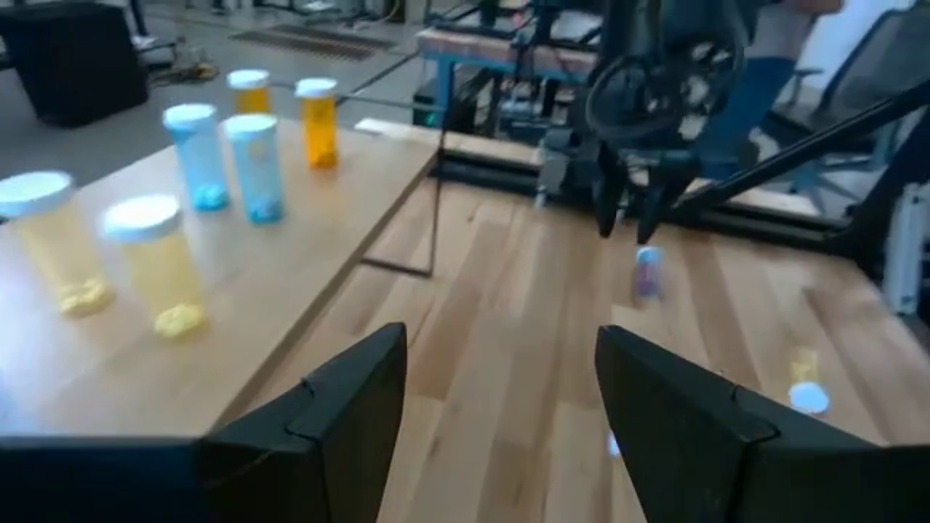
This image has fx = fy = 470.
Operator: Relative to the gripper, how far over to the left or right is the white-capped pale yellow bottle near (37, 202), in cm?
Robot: Around 18.7 cm left.
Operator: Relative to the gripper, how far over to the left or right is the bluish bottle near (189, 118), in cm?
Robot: Around 17.4 cm left.
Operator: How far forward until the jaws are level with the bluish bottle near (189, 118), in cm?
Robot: Around 18.9 cm forward.
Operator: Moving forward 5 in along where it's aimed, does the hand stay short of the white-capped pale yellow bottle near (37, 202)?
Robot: no
